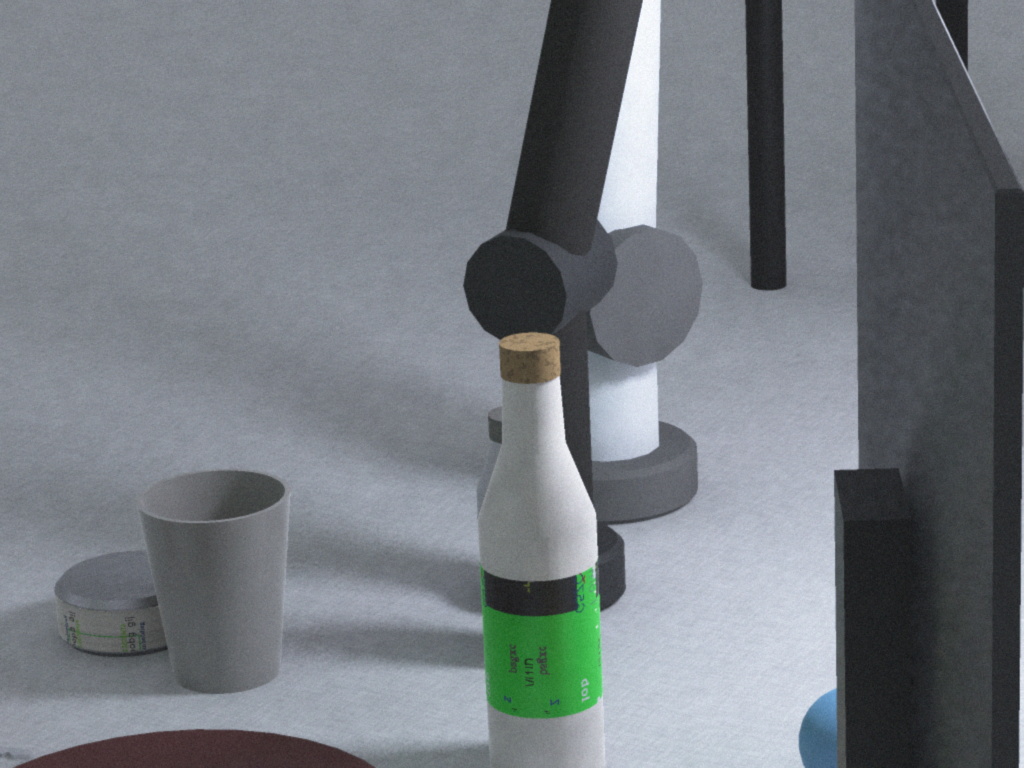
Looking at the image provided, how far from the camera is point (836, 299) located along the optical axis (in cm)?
235.3

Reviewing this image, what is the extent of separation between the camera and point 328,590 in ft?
6.03

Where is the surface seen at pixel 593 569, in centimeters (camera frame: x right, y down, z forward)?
(4.1, 9.4, 154.8)

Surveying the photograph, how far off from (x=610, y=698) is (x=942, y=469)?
674mm

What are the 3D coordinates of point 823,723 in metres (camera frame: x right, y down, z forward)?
(0.154, 0.168, 1.520)

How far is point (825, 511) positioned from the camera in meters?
1.93

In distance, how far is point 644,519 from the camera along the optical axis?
1.92m

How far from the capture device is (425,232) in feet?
8.48

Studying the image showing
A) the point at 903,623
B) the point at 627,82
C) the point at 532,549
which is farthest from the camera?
the point at 627,82

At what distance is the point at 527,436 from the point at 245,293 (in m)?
0.95

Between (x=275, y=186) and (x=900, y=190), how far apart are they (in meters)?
1.64

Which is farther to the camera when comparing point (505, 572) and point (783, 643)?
point (783, 643)

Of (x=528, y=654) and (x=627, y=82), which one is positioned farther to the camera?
(x=627, y=82)

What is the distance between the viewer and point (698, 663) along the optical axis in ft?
5.61

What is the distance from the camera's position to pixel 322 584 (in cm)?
184.6

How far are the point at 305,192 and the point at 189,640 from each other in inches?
42.78

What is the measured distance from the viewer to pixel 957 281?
948 mm
